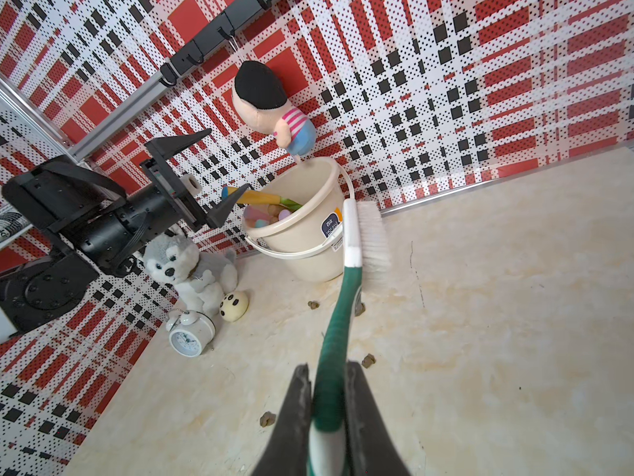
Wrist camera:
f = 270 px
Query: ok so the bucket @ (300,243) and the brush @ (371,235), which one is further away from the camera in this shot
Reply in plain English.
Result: The bucket lies farther out.
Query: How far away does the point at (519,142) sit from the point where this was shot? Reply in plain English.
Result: 19.9 inches.
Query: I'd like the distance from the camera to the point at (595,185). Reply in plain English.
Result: Looks like 15.9 inches.
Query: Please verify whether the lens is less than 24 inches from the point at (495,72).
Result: Yep
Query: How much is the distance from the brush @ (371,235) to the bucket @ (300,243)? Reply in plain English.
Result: It comes to 12.2 inches.
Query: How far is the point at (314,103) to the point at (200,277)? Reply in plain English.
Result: About 18.1 inches, straight-line.
